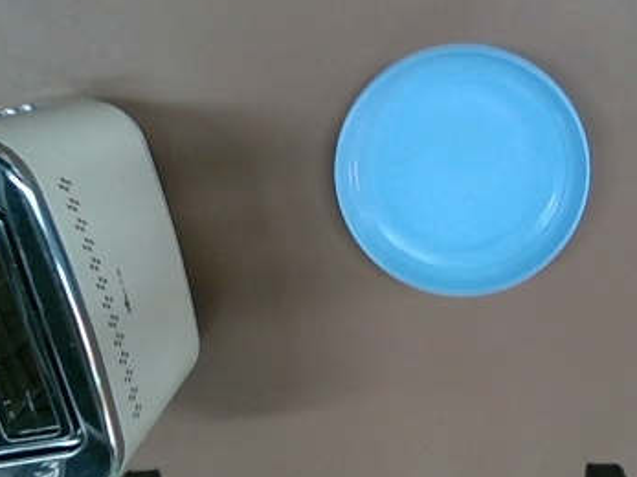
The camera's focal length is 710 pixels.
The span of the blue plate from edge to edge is 196 mm.
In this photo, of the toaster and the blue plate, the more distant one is the blue plate.
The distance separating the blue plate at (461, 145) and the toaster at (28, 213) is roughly 306 mm.
